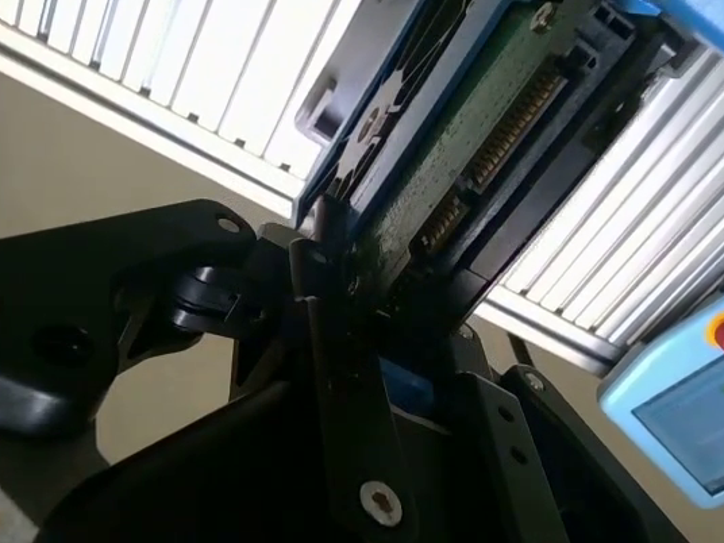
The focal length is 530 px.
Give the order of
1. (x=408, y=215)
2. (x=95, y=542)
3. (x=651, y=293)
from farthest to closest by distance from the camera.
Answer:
(x=651, y=293), (x=408, y=215), (x=95, y=542)

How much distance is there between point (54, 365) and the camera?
6.3 cm

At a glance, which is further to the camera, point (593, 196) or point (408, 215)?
point (593, 196)

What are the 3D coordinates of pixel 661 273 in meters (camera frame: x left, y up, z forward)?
(-0.263, -0.002, 0.473)

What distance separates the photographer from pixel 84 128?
1235 mm

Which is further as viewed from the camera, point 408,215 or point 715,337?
point 715,337

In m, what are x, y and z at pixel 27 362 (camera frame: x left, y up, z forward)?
(0.039, -0.011, 0.061)

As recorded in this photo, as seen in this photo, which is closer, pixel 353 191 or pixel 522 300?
pixel 353 191

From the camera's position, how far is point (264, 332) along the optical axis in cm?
10.7

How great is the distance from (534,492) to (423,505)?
0.053 ft

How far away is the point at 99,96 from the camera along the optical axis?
413 mm

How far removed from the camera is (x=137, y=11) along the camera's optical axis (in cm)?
38.0

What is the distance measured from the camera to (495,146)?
102 mm

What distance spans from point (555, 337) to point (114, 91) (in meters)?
0.436

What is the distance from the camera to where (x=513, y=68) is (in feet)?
0.339

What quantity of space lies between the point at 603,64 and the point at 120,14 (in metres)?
0.391

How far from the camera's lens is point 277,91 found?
15.95 inches

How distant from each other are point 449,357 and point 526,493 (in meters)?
0.039

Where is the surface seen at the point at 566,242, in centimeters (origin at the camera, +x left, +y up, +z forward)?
(-17.5, 2.5, 46.0)

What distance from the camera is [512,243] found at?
0.345ft

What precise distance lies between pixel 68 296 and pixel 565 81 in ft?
0.287

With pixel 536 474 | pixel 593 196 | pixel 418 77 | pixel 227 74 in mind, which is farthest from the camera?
pixel 593 196

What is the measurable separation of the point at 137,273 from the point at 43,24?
0.402 metres
